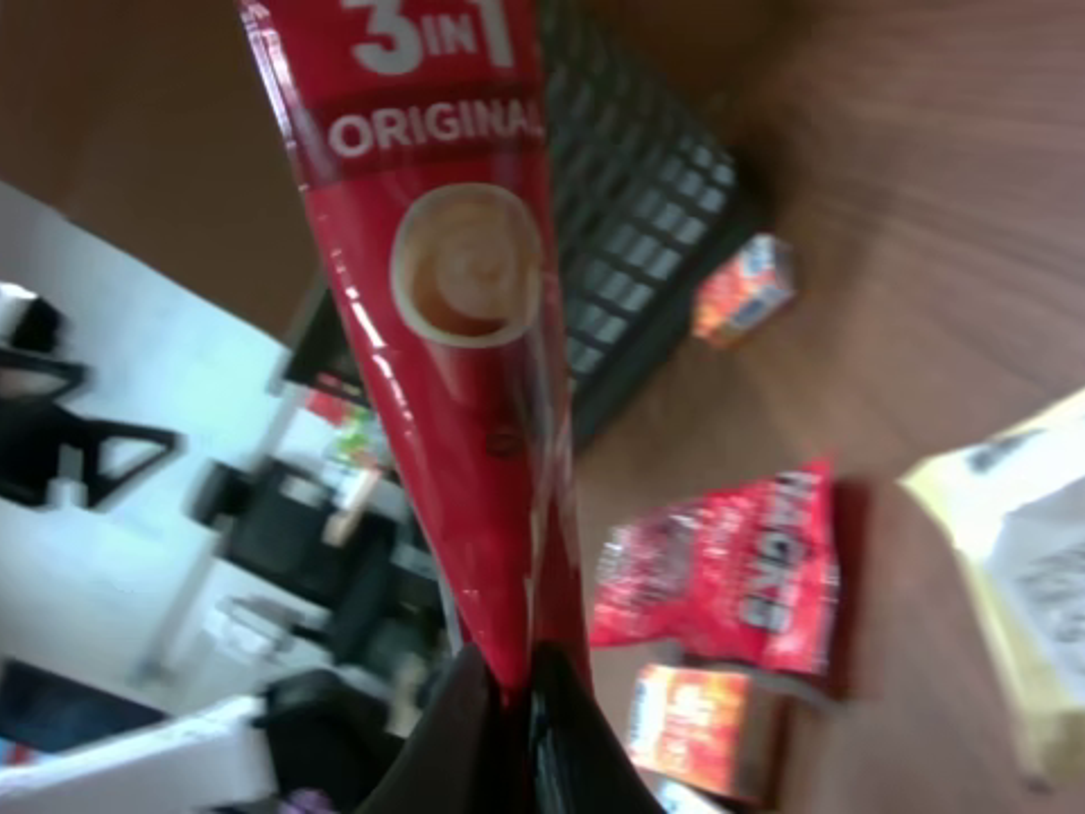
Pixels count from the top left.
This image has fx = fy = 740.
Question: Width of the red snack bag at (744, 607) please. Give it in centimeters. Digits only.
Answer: 8.7

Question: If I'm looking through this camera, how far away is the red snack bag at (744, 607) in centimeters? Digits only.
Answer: 35.1

